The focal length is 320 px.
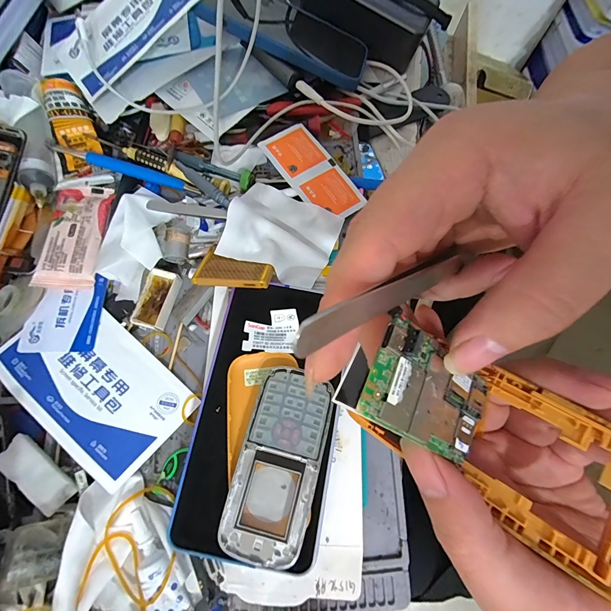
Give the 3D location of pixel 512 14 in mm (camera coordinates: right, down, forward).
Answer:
(496, -698, 764)

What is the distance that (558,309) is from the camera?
0.09 metres

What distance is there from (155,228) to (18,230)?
0.358 feet

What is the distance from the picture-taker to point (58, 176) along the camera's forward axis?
283 mm

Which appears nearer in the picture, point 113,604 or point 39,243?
point 113,604

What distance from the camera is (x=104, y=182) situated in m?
0.28

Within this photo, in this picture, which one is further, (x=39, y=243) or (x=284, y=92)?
(x=284, y=92)

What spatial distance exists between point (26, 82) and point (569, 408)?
460 millimetres

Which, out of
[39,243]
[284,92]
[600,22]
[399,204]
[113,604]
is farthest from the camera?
[600,22]

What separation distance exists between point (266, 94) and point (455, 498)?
1.130 feet

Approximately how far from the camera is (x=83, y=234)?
10.56 inches

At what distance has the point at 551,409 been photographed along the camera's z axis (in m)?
0.13

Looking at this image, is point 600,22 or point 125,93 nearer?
point 125,93

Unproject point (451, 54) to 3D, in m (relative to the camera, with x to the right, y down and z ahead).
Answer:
(0.262, -0.451, 0.572)

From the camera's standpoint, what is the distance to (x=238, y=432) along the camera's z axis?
22.5cm

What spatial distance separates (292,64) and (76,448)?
1.197 feet

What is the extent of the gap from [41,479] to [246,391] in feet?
0.48

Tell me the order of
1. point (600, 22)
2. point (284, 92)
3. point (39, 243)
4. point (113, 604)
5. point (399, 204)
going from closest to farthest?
point (399, 204)
point (113, 604)
point (39, 243)
point (284, 92)
point (600, 22)

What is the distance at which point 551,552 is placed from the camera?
0.355ft

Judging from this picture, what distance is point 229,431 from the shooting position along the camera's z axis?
0.22m

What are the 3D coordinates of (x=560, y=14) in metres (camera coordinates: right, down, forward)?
(0.599, -0.685, 0.749)

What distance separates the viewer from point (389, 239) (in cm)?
9.2

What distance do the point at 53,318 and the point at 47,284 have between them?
2.7cm
